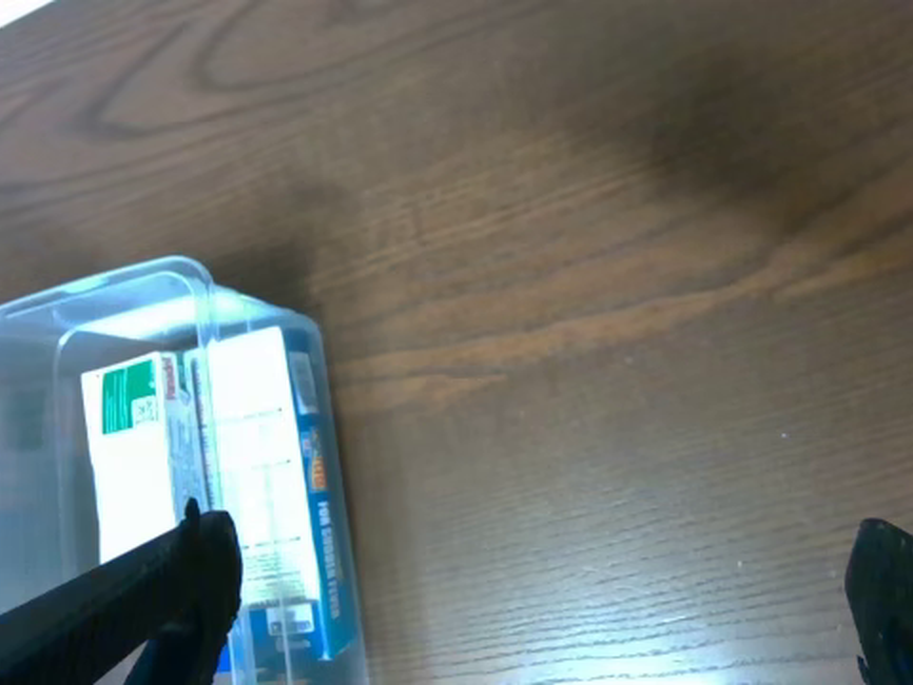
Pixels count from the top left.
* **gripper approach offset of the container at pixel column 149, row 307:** 20.4 cm
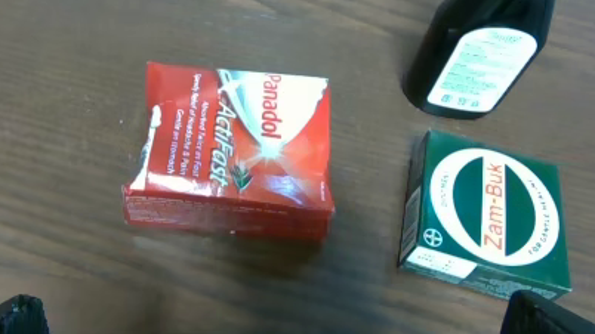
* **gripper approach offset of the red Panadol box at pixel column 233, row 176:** 9.7 cm
